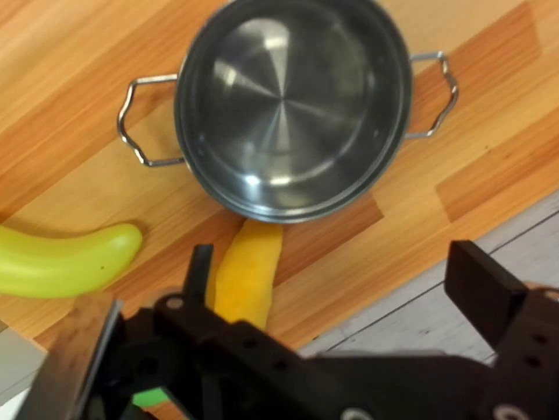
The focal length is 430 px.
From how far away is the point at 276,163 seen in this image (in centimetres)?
21.3

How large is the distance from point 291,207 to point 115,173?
3.47 inches

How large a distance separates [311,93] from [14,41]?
0.131 metres

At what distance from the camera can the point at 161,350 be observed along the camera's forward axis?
0.338 ft

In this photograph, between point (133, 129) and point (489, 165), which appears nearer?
point (133, 129)

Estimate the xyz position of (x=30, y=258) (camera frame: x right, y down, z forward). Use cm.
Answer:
(-11.5, 2.2, 19.2)

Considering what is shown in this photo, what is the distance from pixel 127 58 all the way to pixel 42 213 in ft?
0.290

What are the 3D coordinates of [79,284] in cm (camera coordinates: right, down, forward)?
(-9.6, 3.6, 20.1)

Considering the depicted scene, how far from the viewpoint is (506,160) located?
0.813ft

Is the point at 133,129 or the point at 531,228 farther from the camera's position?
the point at 531,228

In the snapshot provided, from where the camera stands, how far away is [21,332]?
0.236 metres

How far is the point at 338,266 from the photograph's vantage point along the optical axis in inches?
10.12

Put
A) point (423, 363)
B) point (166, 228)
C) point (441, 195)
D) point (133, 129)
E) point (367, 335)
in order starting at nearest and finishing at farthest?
point (423, 363) → point (133, 129) → point (166, 228) → point (441, 195) → point (367, 335)

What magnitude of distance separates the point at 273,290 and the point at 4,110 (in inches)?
6.55

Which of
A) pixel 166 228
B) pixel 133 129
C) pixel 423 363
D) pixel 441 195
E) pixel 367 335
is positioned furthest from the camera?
pixel 367 335

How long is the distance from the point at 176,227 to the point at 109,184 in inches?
1.61

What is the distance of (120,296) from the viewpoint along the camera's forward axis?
0.781 ft

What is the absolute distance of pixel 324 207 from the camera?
205 mm

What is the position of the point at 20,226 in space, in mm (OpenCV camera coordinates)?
(-130, 8, 209)

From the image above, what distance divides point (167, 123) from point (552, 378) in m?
0.175

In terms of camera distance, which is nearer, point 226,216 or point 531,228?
point 226,216

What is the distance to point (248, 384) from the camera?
82 mm

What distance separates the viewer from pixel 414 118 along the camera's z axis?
0.225 metres
